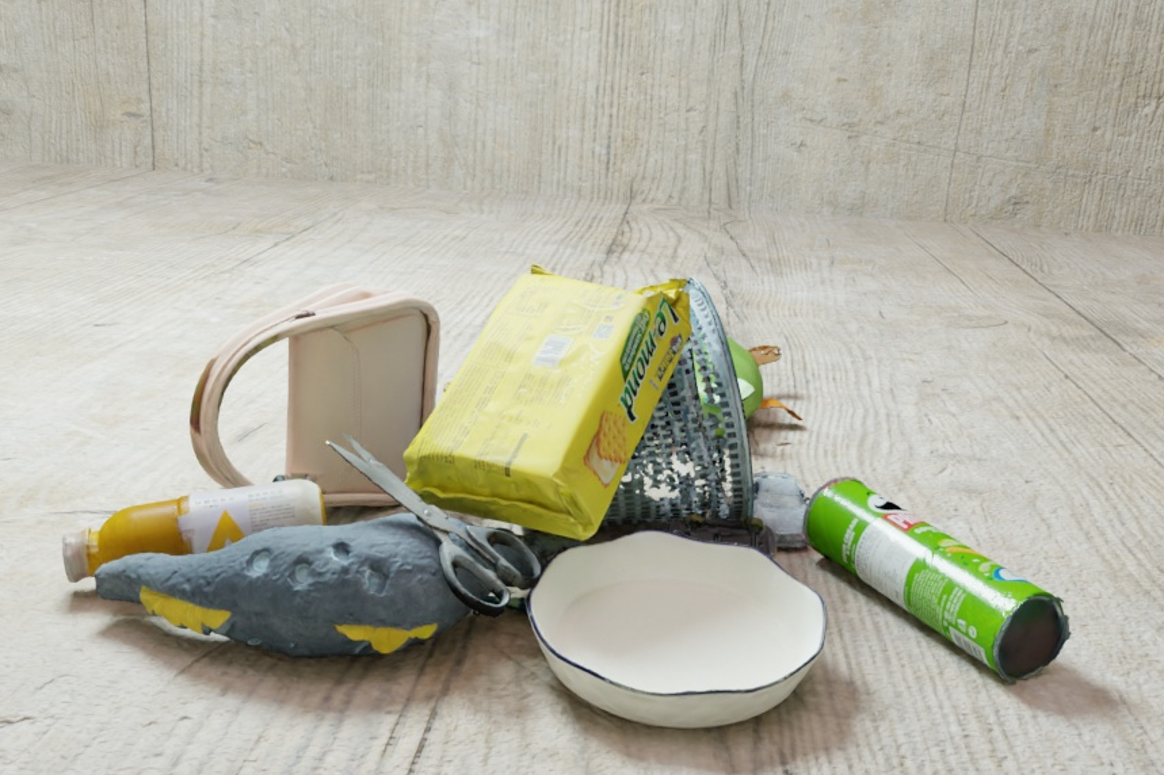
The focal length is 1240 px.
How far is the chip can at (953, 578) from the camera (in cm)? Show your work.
Edges: (807, 507), (1058, 654)
True span parallel to the image plane ≈ 22.6 cm
Span in pixels = sqrt((1058 - 807)^2 + (654 - 507)^2) = 291 px
Distance from the camera = focal length * true span / span in pixels = 1240 * 22.6 / 291 = 96.3 cm
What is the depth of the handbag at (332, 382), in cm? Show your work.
Edges: (192, 396), (437, 395)
True span parallel to the image plane ≈ 20.8 cm
Span in pixels = sqrt((437 - 192)^2 + (396 - 395)^2) = 245 px
Distance from the camera = focal length * true span / span in pixels = 1240 * 20.8 / 245 = 105.3 cm
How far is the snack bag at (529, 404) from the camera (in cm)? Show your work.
Edges: (406, 482), (683, 281)
True span parallel to the image plane ≈ 26.3 cm
Span in pixels = sqrt((683 - 406)^2 + (482 - 281)^2) = 342 px
Distance from the camera = focal length * true span / span in pixels = 1240 * 26.3 / 342 = 95.4 cm
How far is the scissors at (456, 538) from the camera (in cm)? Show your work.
Edges: (347, 436), (501, 613)
True span parallel to the image plane ≈ 16.2 cm
Span in pixels = sqrt((501 - 347)^2 + (613 - 436)^2) = 235 px
Distance from the camera = focal length * true span / span in pixels = 1240 * 16.2 / 235 = 85.5 cm
